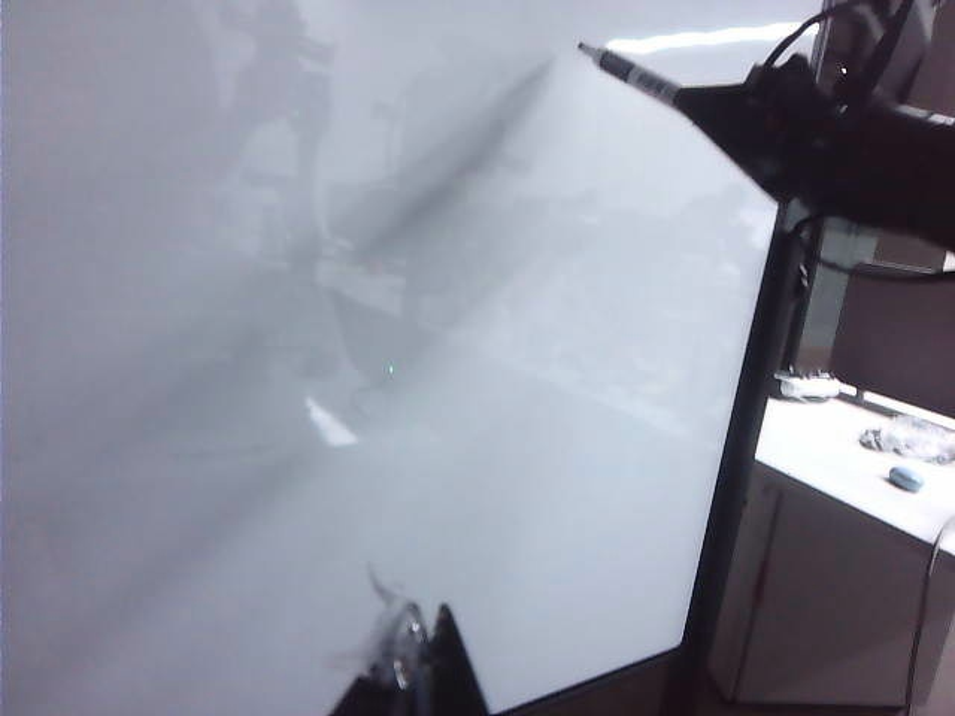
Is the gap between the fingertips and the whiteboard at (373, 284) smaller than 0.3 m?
Nope.

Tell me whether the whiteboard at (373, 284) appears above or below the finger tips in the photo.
Above.

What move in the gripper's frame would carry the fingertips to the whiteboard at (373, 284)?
Left 0.071 m, then down 0.093 m, then forward 0.350 m.

